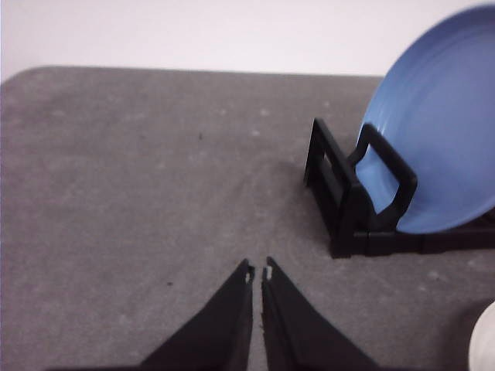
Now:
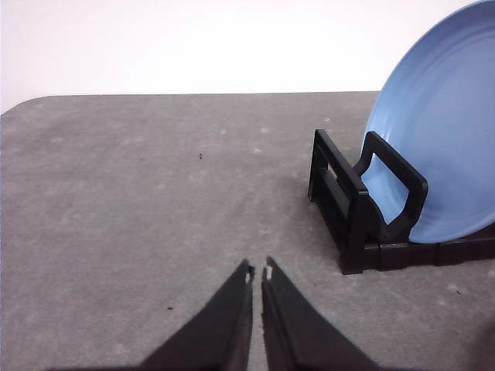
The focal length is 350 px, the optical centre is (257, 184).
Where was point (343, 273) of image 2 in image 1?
[333, 258]
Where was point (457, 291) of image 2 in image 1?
[437, 278]
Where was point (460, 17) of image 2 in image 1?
[462, 15]
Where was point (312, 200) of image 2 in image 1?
[307, 186]
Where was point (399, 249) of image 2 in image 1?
[386, 237]
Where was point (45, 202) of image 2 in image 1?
[48, 176]
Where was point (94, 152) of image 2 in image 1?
[95, 127]
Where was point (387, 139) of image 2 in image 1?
[383, 132]
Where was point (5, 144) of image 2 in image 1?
[6, 115]
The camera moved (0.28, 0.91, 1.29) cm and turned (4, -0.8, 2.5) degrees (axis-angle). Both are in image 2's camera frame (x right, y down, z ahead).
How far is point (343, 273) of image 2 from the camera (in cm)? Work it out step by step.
In image 1: (333, 258)
Lens distortion: small
Corrected for the turn = (333, 258) rotated by (-4, 0.8, -2.5) degrees = (343, 281)
Parallax in y = 281 − 273 = 8 px, too small to triangulate
Depth ≈ 28.8 cm
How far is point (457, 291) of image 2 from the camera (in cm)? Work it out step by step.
In image 1: (437, 278)
Lens distortion: small
Corrected for the turn = (437, 278) rotated by (-4, 0.8, -2.5) degrees = (452, 297)
Parallax in y = 297 − 291 = 6 px, too small to triangulate
Depth ≈ 27.2 cm
